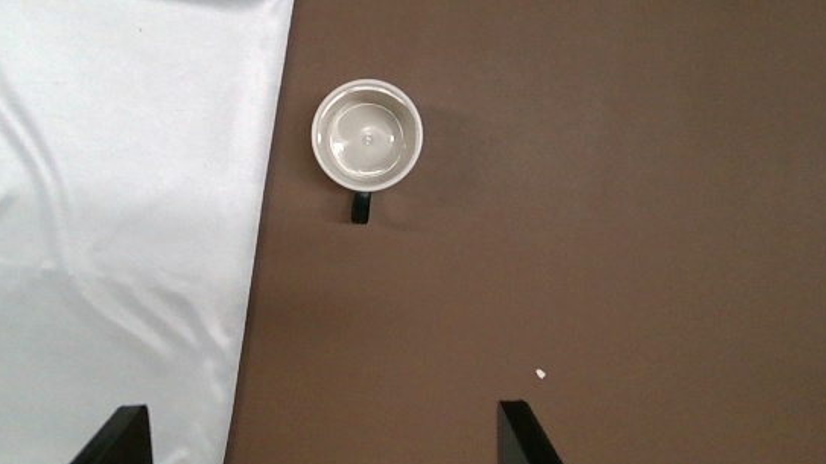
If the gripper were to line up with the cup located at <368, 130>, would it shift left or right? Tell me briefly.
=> Right!
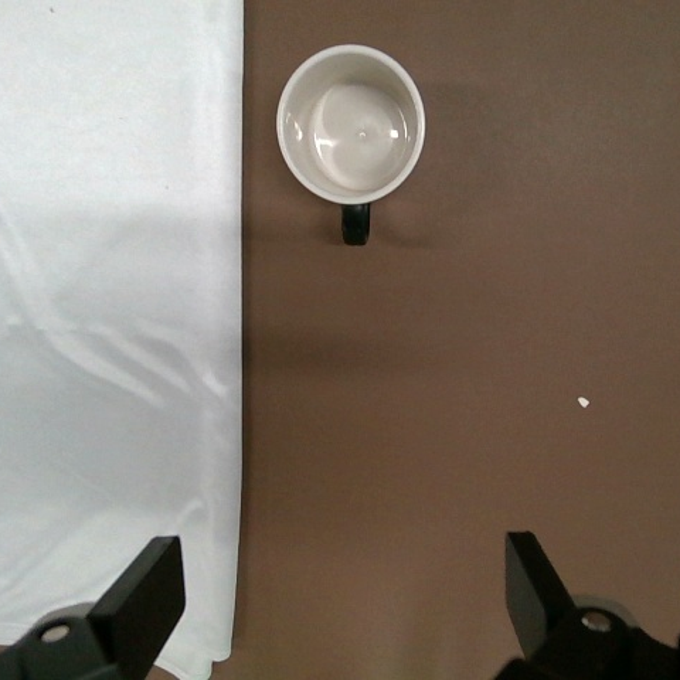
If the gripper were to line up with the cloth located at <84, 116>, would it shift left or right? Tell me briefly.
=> Left!
